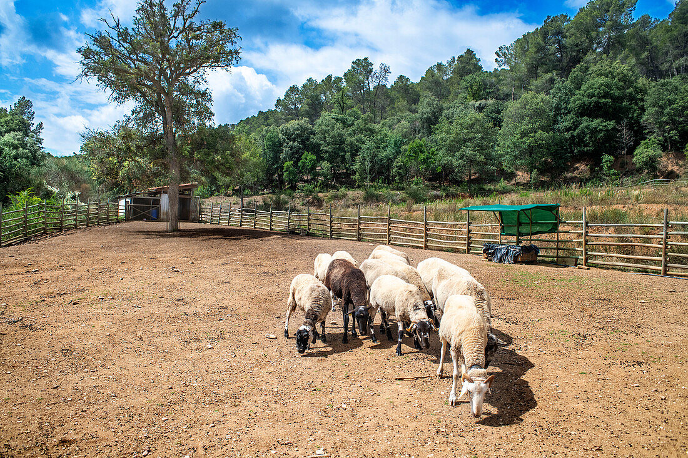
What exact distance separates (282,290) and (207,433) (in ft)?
17.9

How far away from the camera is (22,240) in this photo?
1620cm

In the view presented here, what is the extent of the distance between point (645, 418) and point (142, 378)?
5.93 meters

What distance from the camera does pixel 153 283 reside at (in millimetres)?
9414

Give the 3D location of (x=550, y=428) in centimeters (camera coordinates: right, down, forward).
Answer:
(210, 204, 350)

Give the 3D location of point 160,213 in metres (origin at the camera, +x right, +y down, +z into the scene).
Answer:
(-17.59, -1.50, 32.97)

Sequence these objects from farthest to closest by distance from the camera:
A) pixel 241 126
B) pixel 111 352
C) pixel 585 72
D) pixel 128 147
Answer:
pixel 241 126, pixel 585 72, pixel 128 147, pixel 111 352

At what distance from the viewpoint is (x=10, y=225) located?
15664 millimetres

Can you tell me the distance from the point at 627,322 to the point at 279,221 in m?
21.2

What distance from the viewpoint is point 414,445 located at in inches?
131

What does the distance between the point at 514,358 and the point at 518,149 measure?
44.5m

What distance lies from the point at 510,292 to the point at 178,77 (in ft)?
74.0

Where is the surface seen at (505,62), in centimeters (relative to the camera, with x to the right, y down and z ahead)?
(3440, -3553, 7319)

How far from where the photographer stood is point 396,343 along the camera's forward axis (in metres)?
5.88

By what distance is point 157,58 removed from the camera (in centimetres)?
2062

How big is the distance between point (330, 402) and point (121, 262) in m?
11.1

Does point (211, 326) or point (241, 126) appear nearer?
point (211, 326)

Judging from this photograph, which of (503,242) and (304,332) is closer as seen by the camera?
(304,332)

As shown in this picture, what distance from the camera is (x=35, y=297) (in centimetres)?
782

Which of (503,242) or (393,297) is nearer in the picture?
(393,297)

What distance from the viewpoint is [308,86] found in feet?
249

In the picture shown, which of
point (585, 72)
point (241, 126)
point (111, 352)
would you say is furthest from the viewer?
point (241, 126)

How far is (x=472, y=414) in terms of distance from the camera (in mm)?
3758
